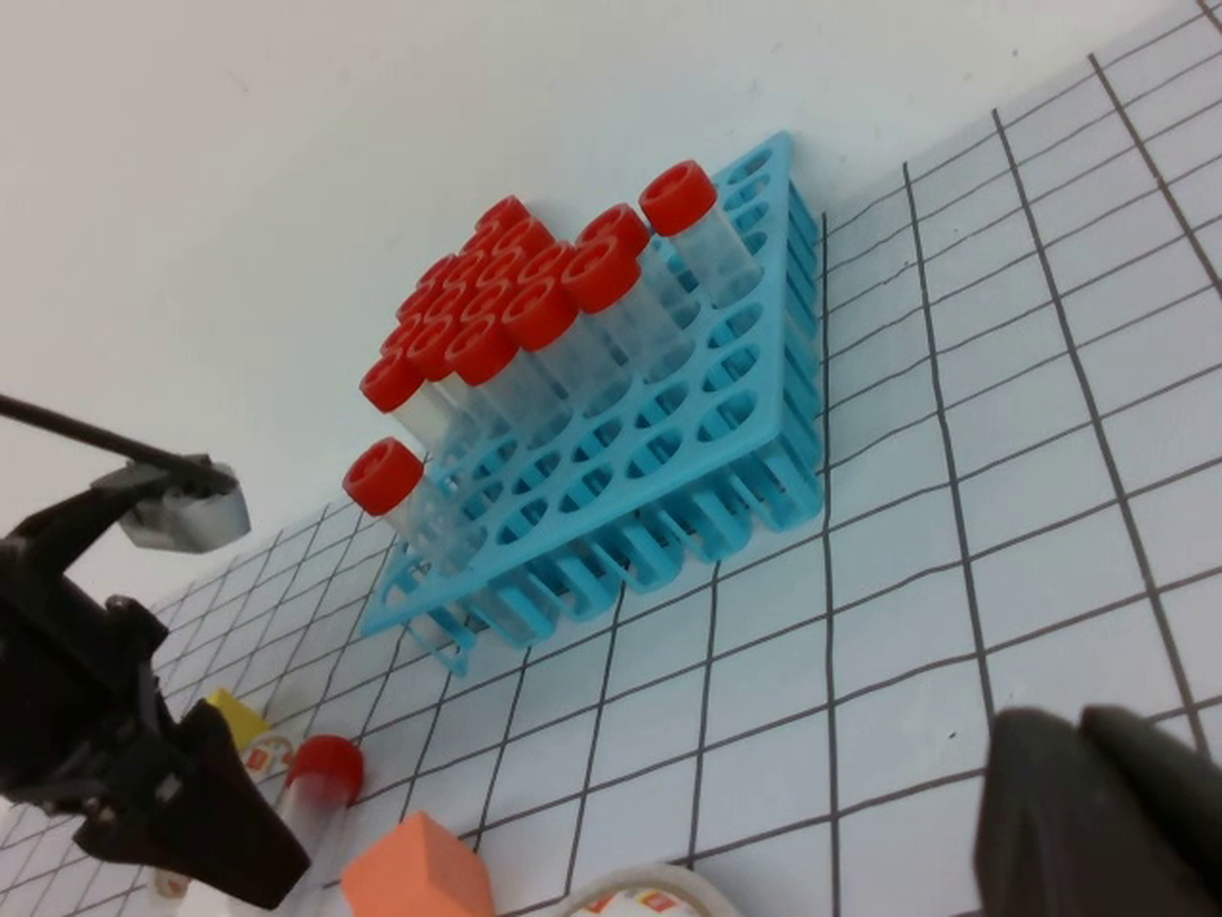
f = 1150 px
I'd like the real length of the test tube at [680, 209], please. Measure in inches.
Approx. 2.2 inches.
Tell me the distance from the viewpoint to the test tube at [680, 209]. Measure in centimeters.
Approx. 44.3 centimeters.
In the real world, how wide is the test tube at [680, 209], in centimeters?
Approx. 2.2 centimeters.
